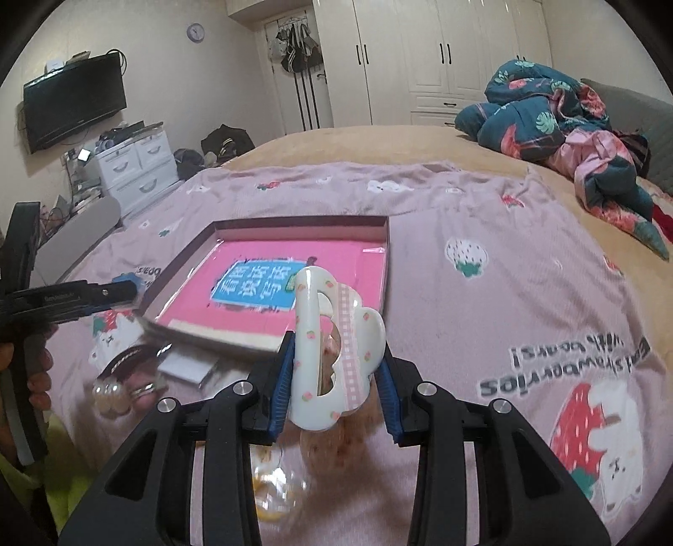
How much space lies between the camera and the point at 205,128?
1954 millimetres

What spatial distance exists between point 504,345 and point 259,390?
22.1cm

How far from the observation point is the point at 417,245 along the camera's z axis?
0.336 m

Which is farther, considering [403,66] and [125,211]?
[403,66]

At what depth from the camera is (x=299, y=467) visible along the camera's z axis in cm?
15.0

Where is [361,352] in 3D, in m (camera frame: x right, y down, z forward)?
(0.012, 0.034, 0.110)

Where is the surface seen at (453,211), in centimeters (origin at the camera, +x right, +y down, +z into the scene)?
(20.0, -10.9, 39.5)

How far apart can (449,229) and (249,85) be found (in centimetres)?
324.9

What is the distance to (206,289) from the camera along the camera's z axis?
0.332 metres

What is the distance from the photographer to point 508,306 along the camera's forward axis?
229 mm

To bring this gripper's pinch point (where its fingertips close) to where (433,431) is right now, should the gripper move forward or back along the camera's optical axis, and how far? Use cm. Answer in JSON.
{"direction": "back", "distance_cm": 7.3}

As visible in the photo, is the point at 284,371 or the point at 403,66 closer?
the point at 284,371

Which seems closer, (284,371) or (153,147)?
(284,371)

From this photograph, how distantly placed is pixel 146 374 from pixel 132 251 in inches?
14.92

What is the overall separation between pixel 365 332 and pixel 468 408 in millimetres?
57

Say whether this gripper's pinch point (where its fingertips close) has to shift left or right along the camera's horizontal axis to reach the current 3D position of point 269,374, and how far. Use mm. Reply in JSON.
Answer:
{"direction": "left", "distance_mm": 24}

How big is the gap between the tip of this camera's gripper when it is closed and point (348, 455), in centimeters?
8.2

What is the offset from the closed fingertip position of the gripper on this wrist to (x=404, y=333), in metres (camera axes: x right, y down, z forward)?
(0.065, 0.018, 0.107)

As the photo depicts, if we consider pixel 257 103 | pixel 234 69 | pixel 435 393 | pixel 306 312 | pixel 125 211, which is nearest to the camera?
pixel 435 393

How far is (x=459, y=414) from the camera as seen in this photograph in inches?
2.40

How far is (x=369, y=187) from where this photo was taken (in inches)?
19.97

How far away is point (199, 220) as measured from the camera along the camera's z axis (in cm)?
50.7

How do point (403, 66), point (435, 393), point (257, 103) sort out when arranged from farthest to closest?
point (257, 103) > point (403, 66) > point (435, 393)

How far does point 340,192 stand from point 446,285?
0.313m

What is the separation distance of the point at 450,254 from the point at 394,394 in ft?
0.870

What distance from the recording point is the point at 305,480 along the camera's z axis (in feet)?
0.461

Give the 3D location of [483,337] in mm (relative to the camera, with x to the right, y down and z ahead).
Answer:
(141, 58, 211)
